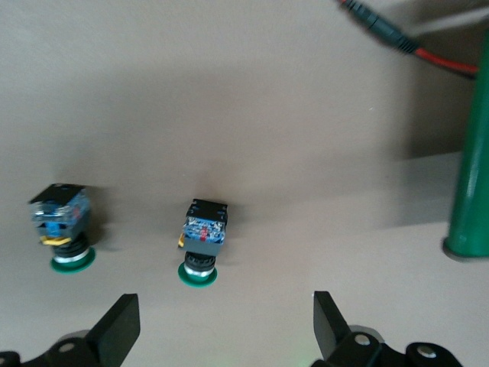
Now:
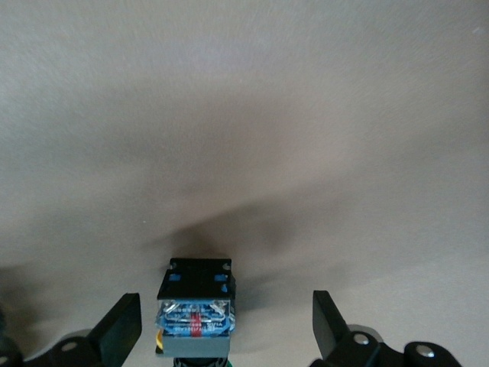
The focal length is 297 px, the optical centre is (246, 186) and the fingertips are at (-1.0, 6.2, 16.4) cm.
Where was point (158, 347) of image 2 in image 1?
[179, 245]
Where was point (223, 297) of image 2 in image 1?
[221, 221]
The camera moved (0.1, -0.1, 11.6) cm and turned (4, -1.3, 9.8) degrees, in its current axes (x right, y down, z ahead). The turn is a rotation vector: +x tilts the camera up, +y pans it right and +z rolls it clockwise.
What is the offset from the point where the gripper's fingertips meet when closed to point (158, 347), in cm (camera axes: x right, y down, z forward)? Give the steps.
In image 1: (179, 245)
Lens distortion: small
Without the rotation = (179, 245) rotated by (-4, 1.3, -9.8) degrees = (198, 277)
Parallax in y = 277 - 347 = -70 px
Pixels from centre = 277 - 186 = 91 px
Depth = (focal length * move down - pixels from centre * move ahead) / parallax = (297 * (-0.1) - 91 * 11.6) / (-70) = (-29.7 - 1055.6) / (-70) = -1085.3 / (-70) = 15.5 cm
Right of the camera = (x - centre x) * depth / focal length = (158 - 246) * 15.5 / 297 = -4.6 cm
Down from the camera = (y - centre y) * depth / focal length = (347 - 186) * 15.5 / 297 = 8.4 cm
Offset = (right, down, depth) - fingertips = (-4.6, 8.4, 15.5) - (-1.0, 6.2, 16.4) = (-3.6, 2.2, -0.9) cm
Between the fingers? no
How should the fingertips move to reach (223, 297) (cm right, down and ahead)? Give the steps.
In image 1: (221, 221)
Lens distortion: small
Without the rotation = (221, 221) rotated by (-4, 1.3, -9.8) degrees = (236, 245)
Parallax in y = 245 - 297 = -52 px
Pixels from centre = 245 - 186 = 59 px
Depth = (focal length * move down - pixels from centre * move ahead) / parallax = (297 * (-0.1) - 59 * 11.6) / (-52) = (-29.7 - 684.4) / (-52) = -714.1 / (-52) = 13.7 cm
Right of the camera = (x - centre x) * depth / focal length = (223 - 246) * 13.7 / 297 = -1.1 cm
Down from the camera = (y - centre y) * depth / focal length = (297 - 186) * 13.7 / 297 = 5.1 cm
Offset = (right, down, depth) - fingertips = (-1.1, 5.1, 13.7) - (-1.0, 6.2, 16.4) = (-0.1, -1.1, -2.7) cm
Between the fingers? maybe
